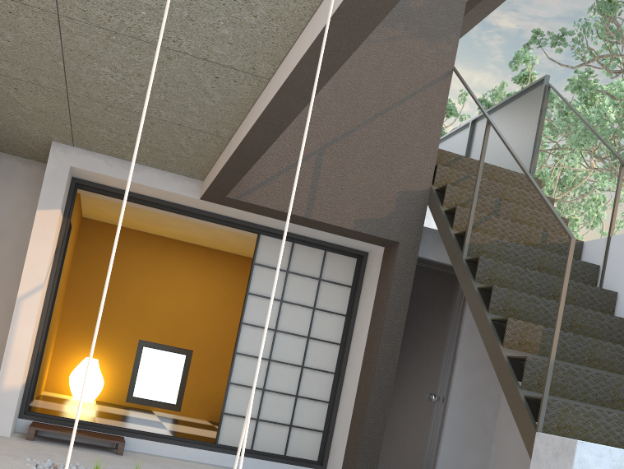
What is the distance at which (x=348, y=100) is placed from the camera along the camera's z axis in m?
5.84

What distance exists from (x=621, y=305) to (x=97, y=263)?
18.8 feet

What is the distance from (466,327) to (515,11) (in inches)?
611

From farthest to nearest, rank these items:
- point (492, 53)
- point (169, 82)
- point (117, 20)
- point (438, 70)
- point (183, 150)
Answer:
point (492, 53), point (438, 70), point (183, 150), point (169, 82), point (117, 20)

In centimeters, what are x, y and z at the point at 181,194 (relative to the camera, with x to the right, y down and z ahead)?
(-101, -30, 567)

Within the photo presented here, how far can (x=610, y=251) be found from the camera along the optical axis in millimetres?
5411

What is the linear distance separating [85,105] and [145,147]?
689 mm

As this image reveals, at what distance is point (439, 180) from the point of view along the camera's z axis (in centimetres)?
599

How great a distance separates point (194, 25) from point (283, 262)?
10.9ft

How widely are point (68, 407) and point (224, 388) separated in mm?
2325

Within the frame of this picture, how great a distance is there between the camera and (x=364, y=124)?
230 inches

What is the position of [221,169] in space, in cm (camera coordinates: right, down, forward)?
(-58, -41, 474)

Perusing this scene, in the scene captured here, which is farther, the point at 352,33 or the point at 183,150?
the point at 183,150

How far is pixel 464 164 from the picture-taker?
635 cm

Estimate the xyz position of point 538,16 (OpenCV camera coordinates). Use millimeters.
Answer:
(5775, -5495, 19698)

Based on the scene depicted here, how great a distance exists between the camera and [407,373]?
20.0 ft

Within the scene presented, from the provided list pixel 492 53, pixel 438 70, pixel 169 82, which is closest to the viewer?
pixel 169 82

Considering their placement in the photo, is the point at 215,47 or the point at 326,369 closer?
the point at 215,47

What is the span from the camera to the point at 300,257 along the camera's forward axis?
6.36 metres

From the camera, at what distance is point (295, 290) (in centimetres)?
631

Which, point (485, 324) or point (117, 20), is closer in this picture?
point (117, 20)

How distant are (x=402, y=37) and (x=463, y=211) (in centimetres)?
156

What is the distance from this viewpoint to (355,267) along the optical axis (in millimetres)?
6490
